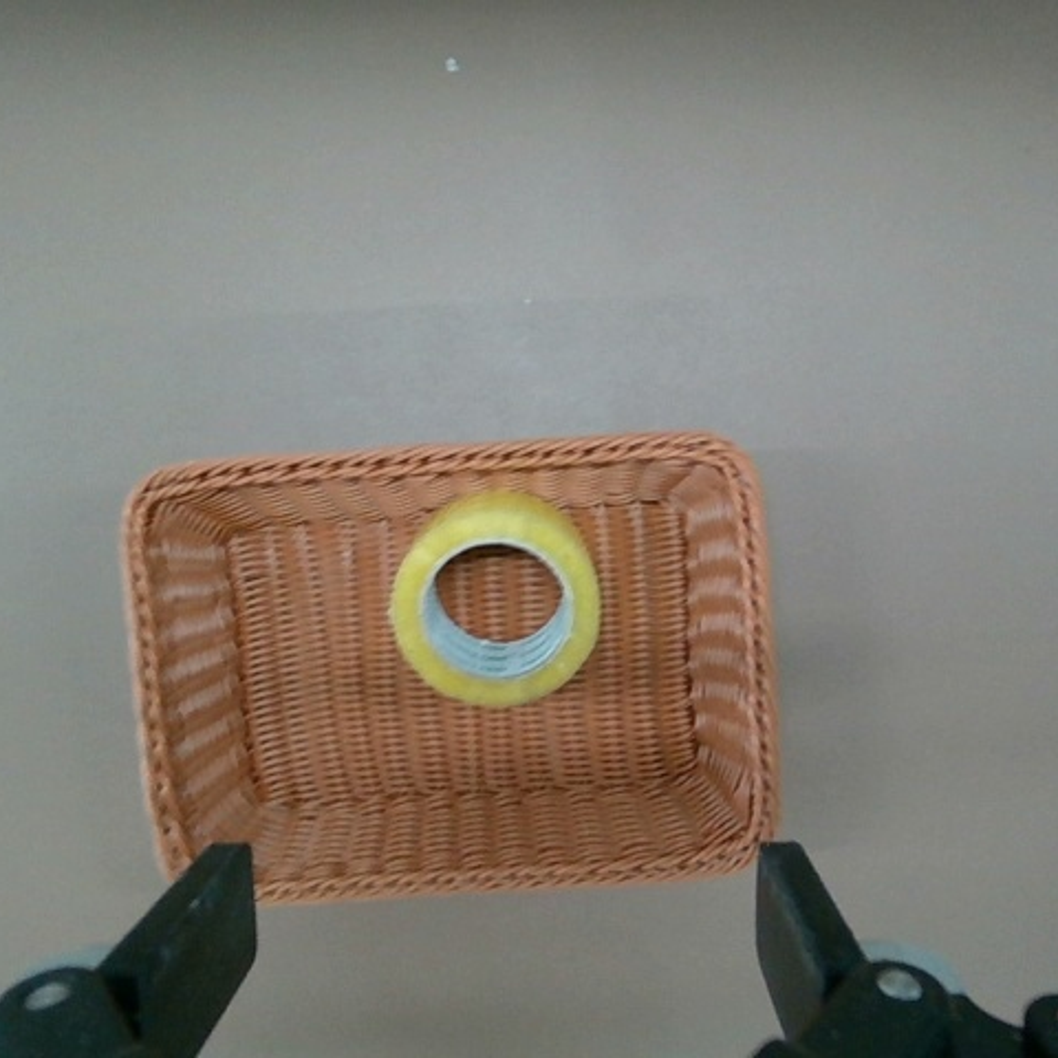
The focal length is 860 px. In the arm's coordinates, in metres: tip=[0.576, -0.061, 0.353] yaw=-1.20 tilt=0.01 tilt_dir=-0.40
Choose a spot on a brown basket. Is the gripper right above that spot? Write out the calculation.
Brown basket: pixel (298, 743)
Going straight down, the gripper lands at: (542, 601)
Error right in the image ≈ -0.143 m
Error up in the image ≈ -0.081 m
Image right, in the arm's axes = (cos(yaw), sin(yaw)) = (cos(-1.20), sin(-1.20)) = (0.362, -0.932)
Image up, in the arm's axes = (-sin(yaw), cos(yaw)) = (0.932, 0.362)
Move = error right × image right + error up × image up = -0.143 × (0.362, -0.932) + (-0.081) × (0.932, 0.362) = (-0.127, 0.104) m
Goal = tip + move = (0.576, -0.061) + (-0.127, 0.104) = (0.449, 0.043) m
Distance to move = √((-0.127)² + 0.104²) = 0.164 m
Lined up (within 0.02 m)? 0.164 ≥ 0.02, so no
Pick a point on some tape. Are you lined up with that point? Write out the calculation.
Tape: pixel (463, 666)
Going straight down, the gripper lands at: (542, 601)
Error right in the image ≈ -0.043 m
Error up in the image ≈ -0.030 m
Image right, in the arm's axes = (cos(yaw), sin(yaw)) = (cos(-1.20), sin(-1.20)) = (0.362, -0.932)
Image up, in the arm's axes = (-sin(yaw), cos(yaw)) = (0.932, 0.362)
Move = error right × image right + error up × image up = -0.043 × (0.362, -0.932) + (-0.030) × (0.932, 0.362) = (-0.044, 0.029) m
Goal = tip + move = (0.576, -0.061) + (-0.044, 0.029) = (0.532, -0.032) m
Distance to move = √((-0.044)² + 0.029²) = 0.053 m
Lined up (within 0.02 m)? 0.053 ≥ 0.02, so no
